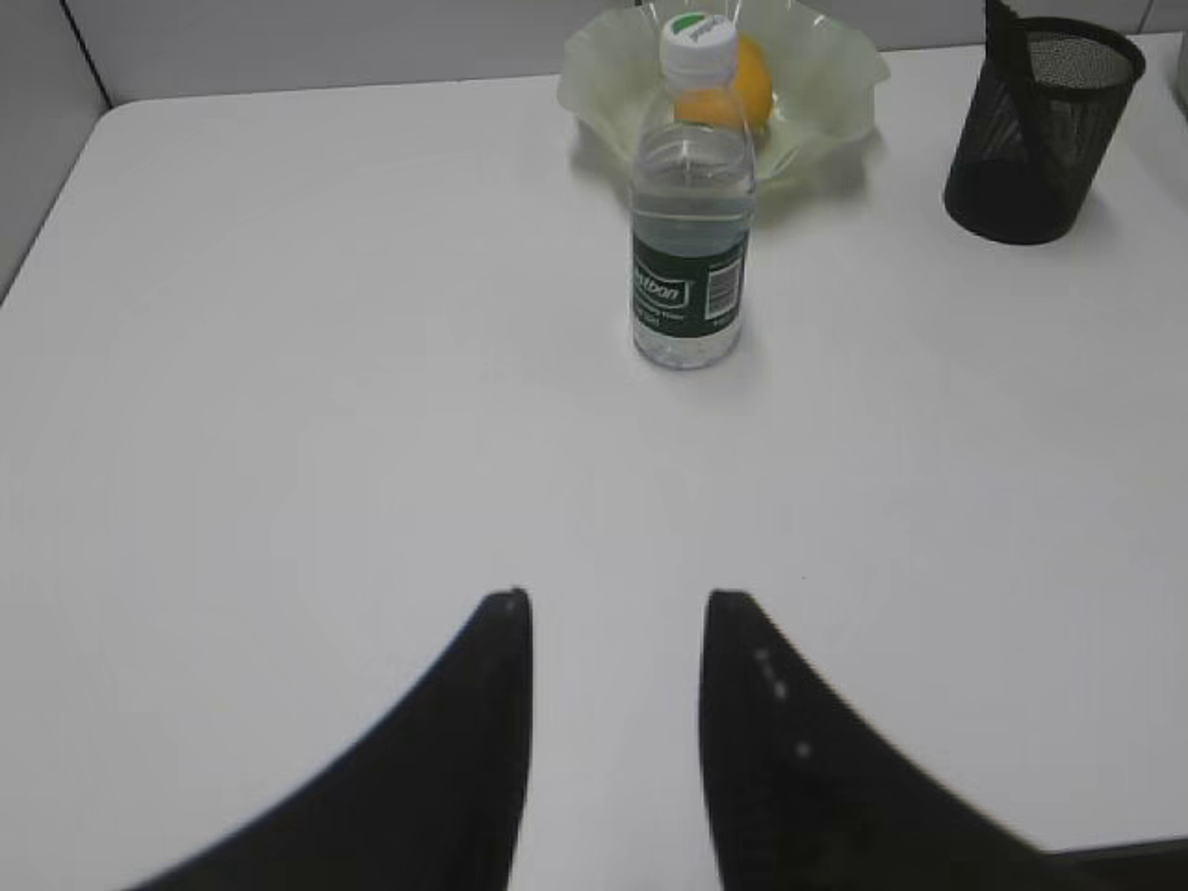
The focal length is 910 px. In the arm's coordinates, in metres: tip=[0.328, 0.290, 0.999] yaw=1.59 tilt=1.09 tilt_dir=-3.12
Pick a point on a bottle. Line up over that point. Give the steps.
Bottle: at (695, 158)
Going straight down, the gripper lands: below the picture
Gap right in the picture ≈ 0.039 m
Gap up in the picture ≈ 0.299 m
Picture right, in the arm's axes = (cos(yaw), sin(yaw)) = (cos(1.59), sin(1.59)) = (-0.019, 1.000)
Picture up, in the arm's axes = (-sin(yaw), cos(yaw)) = (-1.000, -0.019)
Move = gap right · picture right + gap up · picture up = 0.039 · (-0.019, 1.000) + 0.299 · (-1.000, -0.019) = (-0.300, 0.033) m
Target = tip + move = (0.328, 0.290) + (-0.300, 0.033) = (0.028, 0.323) m
Length of the move = √((-0.300)² + 0.033²) = 0.302 m
Lined up to begin with (within 0.02 m)? 0.302 ≥ 0.02, so no
